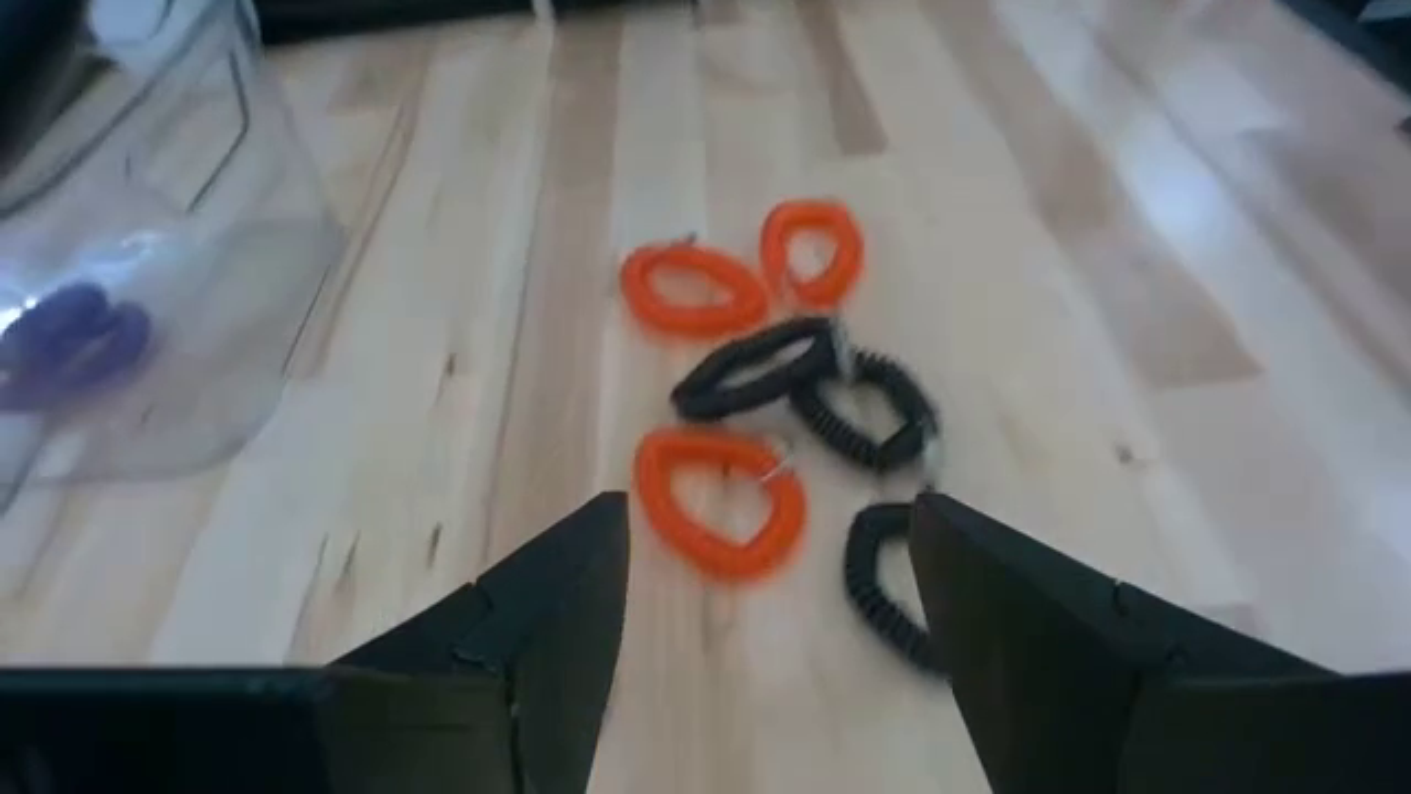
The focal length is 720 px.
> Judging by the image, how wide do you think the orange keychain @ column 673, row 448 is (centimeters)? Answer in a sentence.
The real width of the orange keychain @ column 673, row 448 is roughly 5.0 centimeters.
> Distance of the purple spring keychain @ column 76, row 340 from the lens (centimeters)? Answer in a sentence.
Looking through the camera, the purple spring keychain @ column 76, row 340 is about 29.3 centimeters away.
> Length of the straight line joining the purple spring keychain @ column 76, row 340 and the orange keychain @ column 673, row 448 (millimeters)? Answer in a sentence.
The vector from the purple spring keychain @ column 76, row 340 to the orange keychain @ column 673, row 448 has a length of 260 millimeters.
